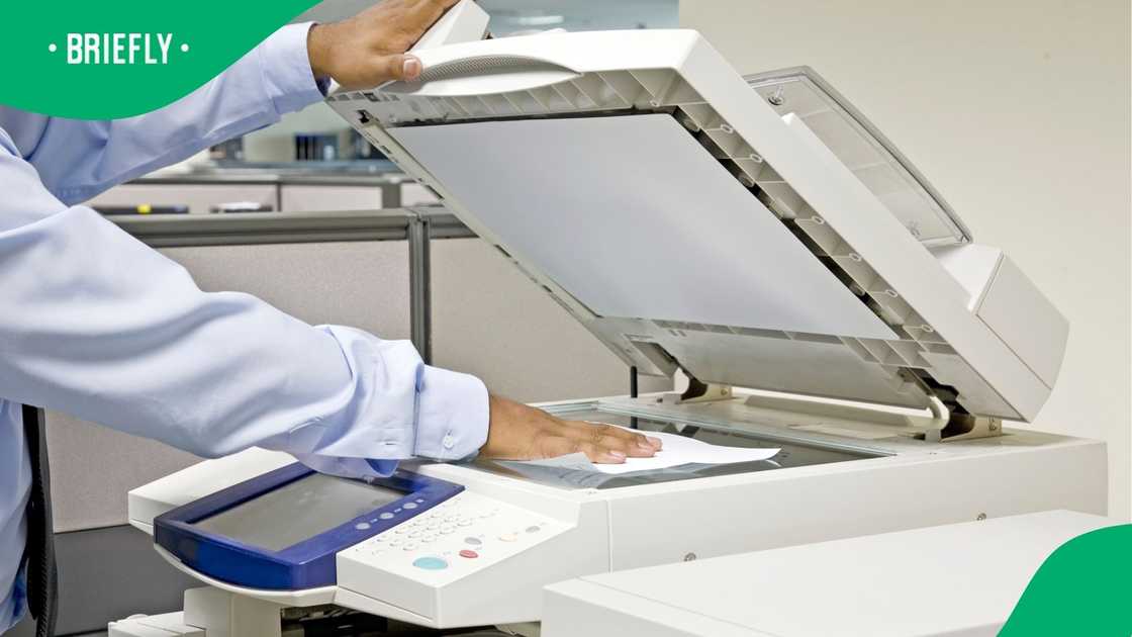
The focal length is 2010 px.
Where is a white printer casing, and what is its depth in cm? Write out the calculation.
Pixel: (715, 302)
Edges: (130, 493), (1054, 371)
Apparent size = √((1054 - 130)² + (493 - 371)²) = 932 px
Real size ≈ 97.7 cm
Distance = focal length × real size / apparent size = 2010 × 97.7 / 932 = 210.7 cm
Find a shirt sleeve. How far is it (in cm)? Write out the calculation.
Pixel: (177, 122)
Edges: (40, 175), (310, 71)
Apparent size = √((310 - 40)² + (175 - 71)²) = 289 px
Real size ≈ 34.3 cm
Distance = focal length × real size / apparent size = 2010 × 34.3 / 289 = 238.6 cm
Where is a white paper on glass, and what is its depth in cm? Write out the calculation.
Pixel: (663, 457)
Edges: (505, 464), (779, 450)
Apparent size = √((779 - 505)² + (464 - 450)²) = 274 px
Real size ≈ 29.8 cm
Distance = focal length × real size / apparent size = 2010 × 29.8 / 274 = 218.6 cm
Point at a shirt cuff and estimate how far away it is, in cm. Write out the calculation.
Pixel: (450, 415)
Edges: (450, 459), (451, 372)
Apparent size = √((451 - 450)² + (459 - 372)²) = 87 px
Real size ≈ 9.0 cm
Distance = focal length × real size / apparent size = 2010 × 9.0 / 87 = 207.9 cm
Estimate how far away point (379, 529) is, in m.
1.977
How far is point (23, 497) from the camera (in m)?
2.108
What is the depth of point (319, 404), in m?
1.963
